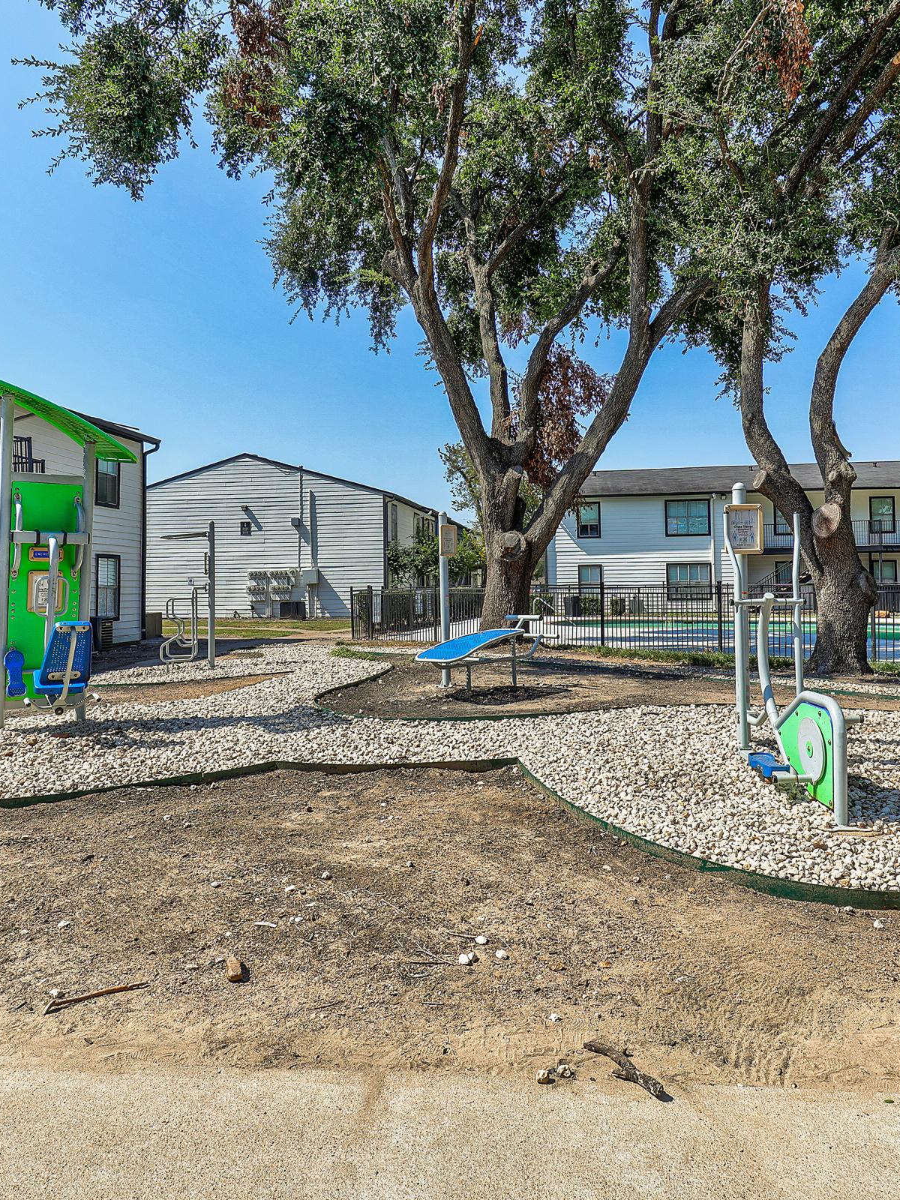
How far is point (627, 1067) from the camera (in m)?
2.496
